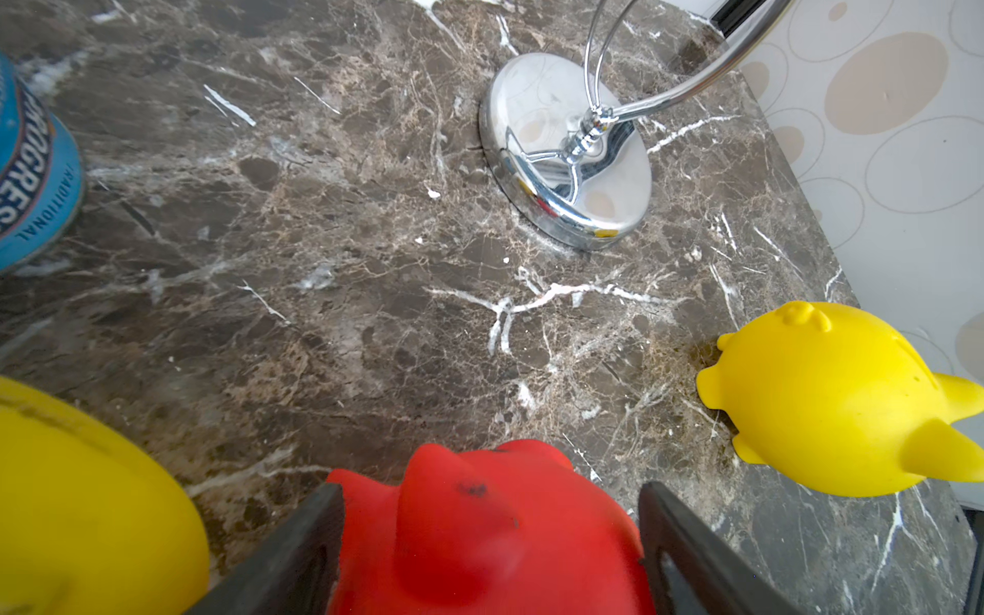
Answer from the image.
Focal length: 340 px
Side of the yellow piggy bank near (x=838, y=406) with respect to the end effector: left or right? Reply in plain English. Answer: Looks like right.
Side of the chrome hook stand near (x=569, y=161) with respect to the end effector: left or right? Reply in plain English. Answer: Looks like right.
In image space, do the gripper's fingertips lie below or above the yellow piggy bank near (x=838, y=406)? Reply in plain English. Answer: The gripper's fingertips appear below the yellow piggy bank near (x=838, y=406) in the image.
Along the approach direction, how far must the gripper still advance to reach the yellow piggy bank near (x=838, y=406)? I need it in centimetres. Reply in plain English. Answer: Something like 7.9 cm.
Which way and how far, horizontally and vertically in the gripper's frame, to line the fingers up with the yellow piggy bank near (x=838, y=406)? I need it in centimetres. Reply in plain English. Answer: Go 18.8 cm right and 4.0 cm down.
